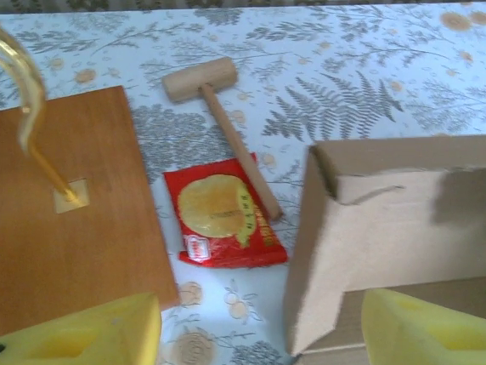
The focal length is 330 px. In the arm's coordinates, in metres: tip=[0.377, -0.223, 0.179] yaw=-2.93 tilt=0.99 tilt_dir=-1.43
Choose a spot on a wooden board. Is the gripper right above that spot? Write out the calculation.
Wooden board: pixel (66, 202)
Where the gripper would land: (237, 351)
Gap right in the picture ≈ -0.136 m
Gap up in the picture ≈ 0.102 m
Picture right, in the arm's axes = (cos(yaw), sin(yaw)) = (cos(-2.93), sin(-2.93)) = (-0.978, -0.210)
Picture up, in the arm's axes = (-sin(yaw), cos(yaw)) = (0.210, -0.978)
Move = gap right * picture right + gap up * picture up = -0.136 * (-0.978, -0.210) + 0.102 * (0.210, -0.978) = (0.154, -0.071) m
Goal = tip + move = (0.377, -0.223) + (0.154, -0.071) = (0.531, -0.294) m
Length of the move = sqrt(0.154^2 + (-0.071)^2) = 0.170 m
Lined up (within 0.02 m)? 0.170 >= 0.02, so no
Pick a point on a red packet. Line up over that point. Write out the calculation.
Red packet: pixel (228, 220)
Where the gripper would land: (237, 351)
Gap right in the picture ≈ -0.010 m
Gap up in the picture ≈ 0.089 m
Picture right, in the arm's axes = (cos(yaw), sin(yaw)) = (cos(-2.93), sin(-2.93)) = (-0.978, -0.210)
Picture up, in the arm's axes = (-sin(yaw), cos(yaw)) = (0.210, -0.978)
Move = gap right * picture right + gap up * picture up = -0.010 * (-0.978, -0.210) + 0.089 * (0.210, -0.978) = (0.028, -0.085) m
Goal = tip + move = (0.377, -0.223) + (0.028, -0.085) = (0.405, -0.308) m
Length of the move = sqrt(0.028^2 + (-0.085)^2) = 0.089 m
Already lined up (within 0.02 m)? 0.089 >= 0.02, so no
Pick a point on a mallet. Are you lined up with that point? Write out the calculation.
Mallet: pixel (211, 93)
Where the gripper would land: (237, 351)
Gap right in the picture ≈ -0.031 m
Gap up in the picture ≈ 0.222 m
Picture right, in the arm's axes = (cos(yaw), sin(yaw)) = (cos(-2.93), sin(-2.93)) = (-0.978, -0.210)
Picture up, in the arm's axes = (-sin(yaw), cos(yaw)) = (0.210, -0.978)
Move = gap right * picture right + gap up * picture up = -0.031 * (-0.978, -0.210) + 0.222 * (0.210, -0.978) = (0.077, -0.211) m
Goal = tip + move = (0.377, -0.223) + (0.077, -0.211) = (0.454, -0.434) m
Length of the move = sqrt(0.077^2 + (-0.211)^2) = 0.225 m
Lined up (within 0.02 m)? 0.225 >= 0.02, so no
